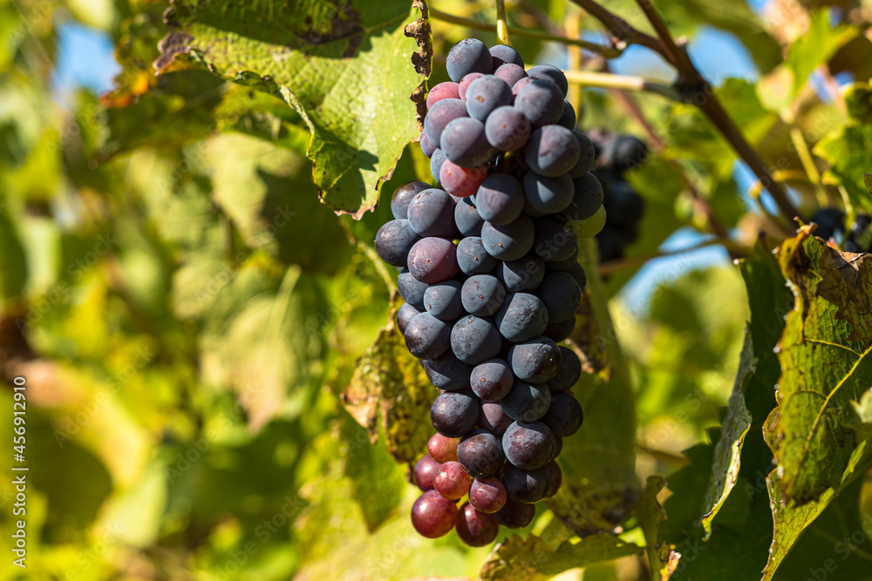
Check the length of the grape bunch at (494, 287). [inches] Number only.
5.7
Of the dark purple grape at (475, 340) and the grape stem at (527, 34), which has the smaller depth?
dark purple grape
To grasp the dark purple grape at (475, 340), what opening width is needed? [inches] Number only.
0.6
